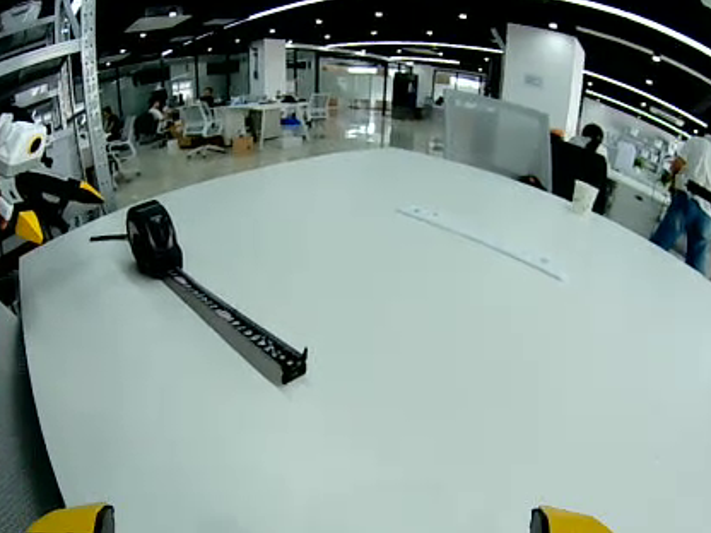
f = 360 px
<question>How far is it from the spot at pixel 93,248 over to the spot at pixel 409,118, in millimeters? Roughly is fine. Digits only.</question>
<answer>5650</answer>
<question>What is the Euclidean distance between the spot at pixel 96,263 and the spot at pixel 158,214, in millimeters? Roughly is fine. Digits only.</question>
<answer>137</answer>
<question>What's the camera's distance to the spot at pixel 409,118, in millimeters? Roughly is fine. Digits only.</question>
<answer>5436</answer>
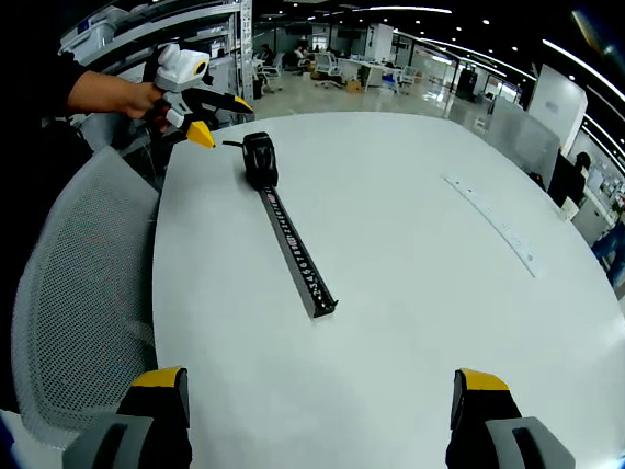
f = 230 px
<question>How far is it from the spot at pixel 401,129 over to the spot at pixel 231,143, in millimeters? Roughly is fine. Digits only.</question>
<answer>462</answer>
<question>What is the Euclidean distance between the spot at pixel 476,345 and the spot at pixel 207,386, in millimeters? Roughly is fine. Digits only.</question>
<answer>301</answer>
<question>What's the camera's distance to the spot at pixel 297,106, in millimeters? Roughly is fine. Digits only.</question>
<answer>2949</answer>
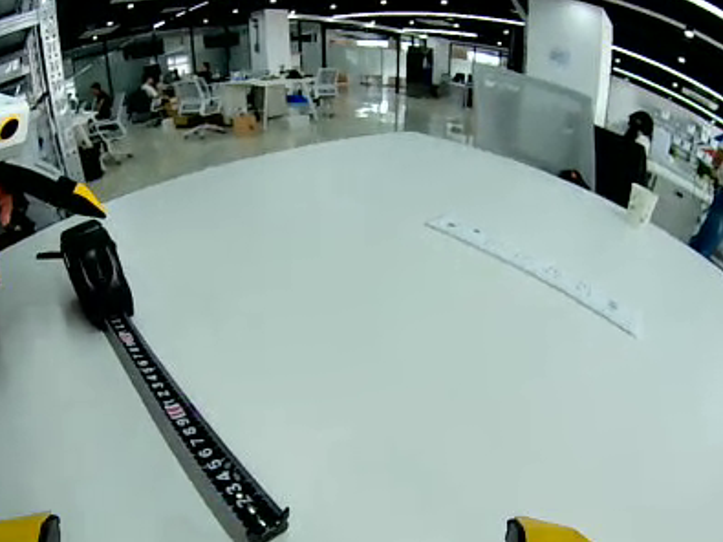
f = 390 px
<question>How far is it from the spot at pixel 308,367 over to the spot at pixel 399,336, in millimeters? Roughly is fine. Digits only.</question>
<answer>79</answer>
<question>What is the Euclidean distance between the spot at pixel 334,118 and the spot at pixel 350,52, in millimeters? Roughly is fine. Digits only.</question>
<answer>1915</answer>
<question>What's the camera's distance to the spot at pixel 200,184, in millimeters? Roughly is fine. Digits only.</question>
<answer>587</answer>
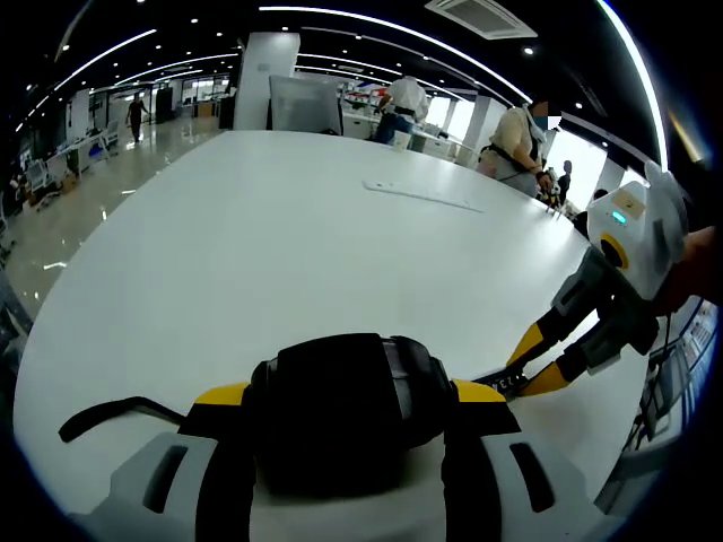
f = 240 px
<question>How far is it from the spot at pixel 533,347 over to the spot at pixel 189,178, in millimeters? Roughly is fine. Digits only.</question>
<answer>561</answer>
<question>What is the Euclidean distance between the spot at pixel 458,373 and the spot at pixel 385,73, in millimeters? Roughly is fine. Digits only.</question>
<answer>6252</answer>
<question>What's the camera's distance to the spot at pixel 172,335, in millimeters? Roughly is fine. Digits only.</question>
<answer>139</answer>
